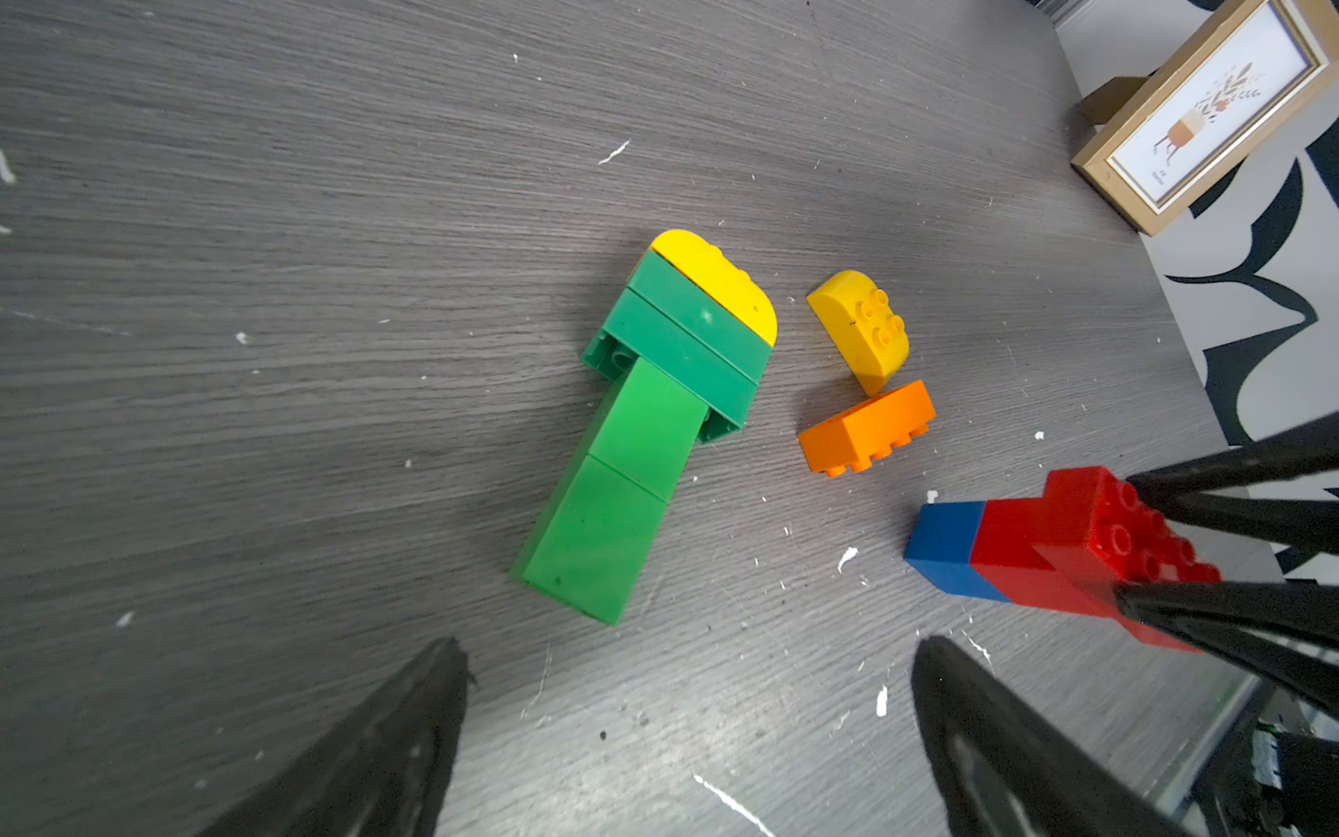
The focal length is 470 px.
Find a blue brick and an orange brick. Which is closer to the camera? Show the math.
Blue brick: at (941, 545), depth: about 22.6 cm
Orange brick: at (858, 437), depth: about 20.2 cm
Compare the depths: 20.2 < 22.6
Closer to the camera: orange brick
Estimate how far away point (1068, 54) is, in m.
0.65
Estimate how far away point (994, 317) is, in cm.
34.4
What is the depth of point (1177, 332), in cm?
52.8
